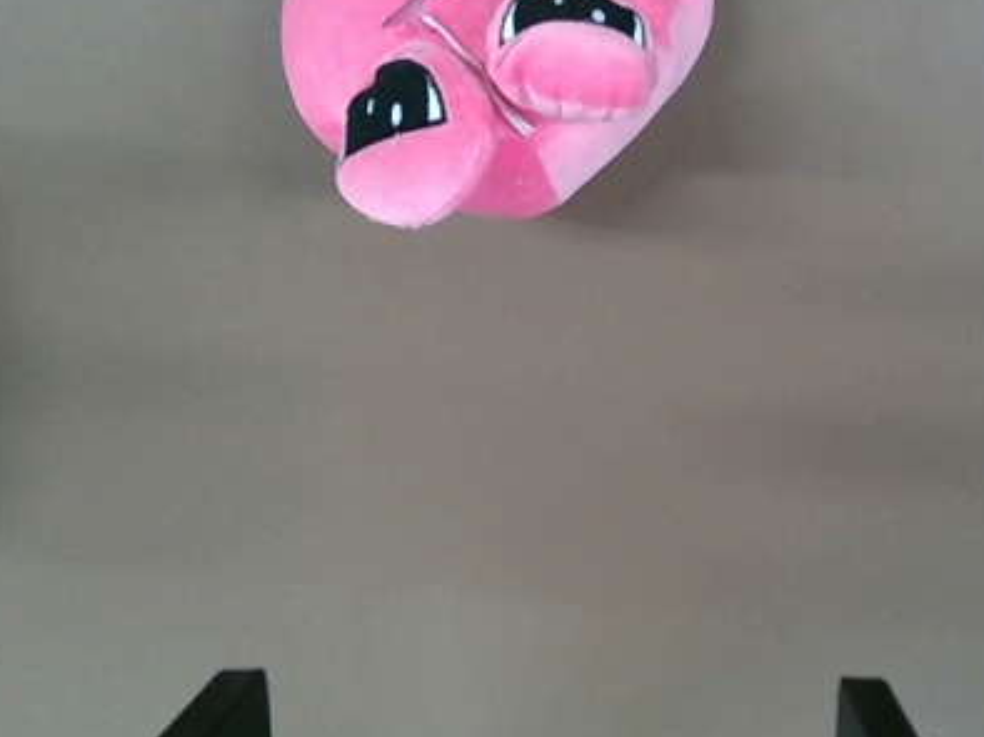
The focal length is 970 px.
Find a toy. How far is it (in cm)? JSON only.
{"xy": [498, 13], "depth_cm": 32.3}
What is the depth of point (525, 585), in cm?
59.8
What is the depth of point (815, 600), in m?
0.607
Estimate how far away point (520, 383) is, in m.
0.553
